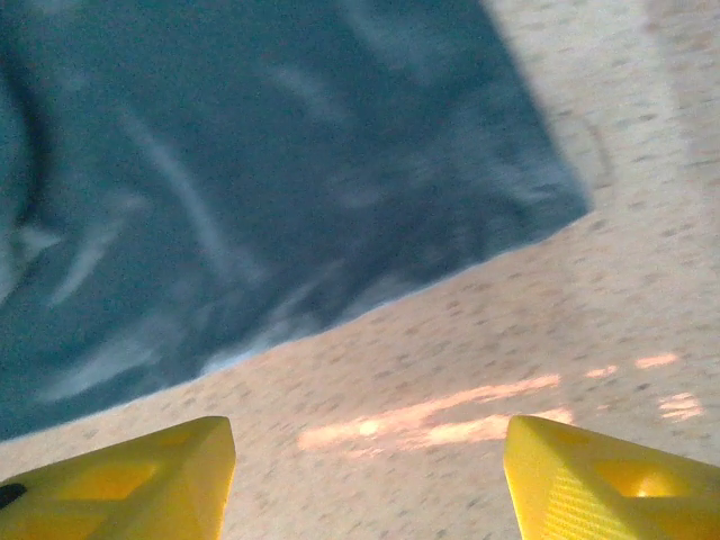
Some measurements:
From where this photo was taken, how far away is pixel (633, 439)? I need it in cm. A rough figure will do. Approx. 15 centimeters
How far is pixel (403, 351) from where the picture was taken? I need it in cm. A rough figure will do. Approx. 17 centimeters
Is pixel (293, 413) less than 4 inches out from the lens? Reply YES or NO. NO
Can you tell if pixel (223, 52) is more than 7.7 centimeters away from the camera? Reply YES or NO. YES
